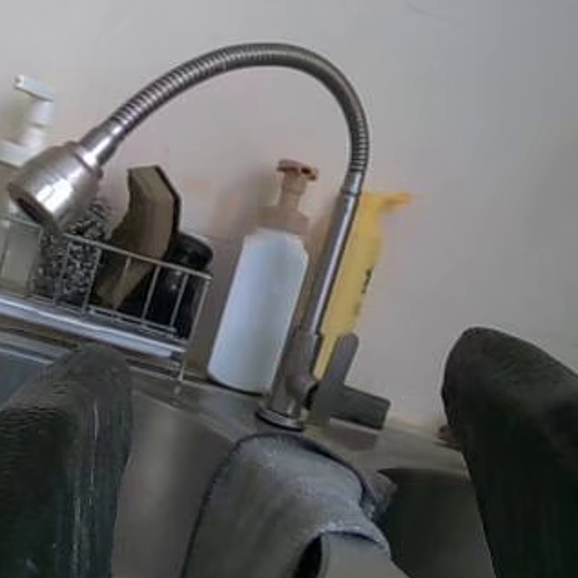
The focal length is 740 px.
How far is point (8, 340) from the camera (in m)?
0.55
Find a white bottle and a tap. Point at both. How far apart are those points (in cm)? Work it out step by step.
White bottle: at (274, 259), depth ≈ 59.6 cm
Tap: at (55, 185), depth ≈ 38.0 cm
Gap across the image ≈ 12.9 cm
Depth gap = 59.6 − 38.0 = 21.6 cm
Distance = √(gap across the image² + depth gap²) = √(12.9² + 21.6²) = 25.2 cm
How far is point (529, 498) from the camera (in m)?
0.08
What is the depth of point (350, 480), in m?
0.46
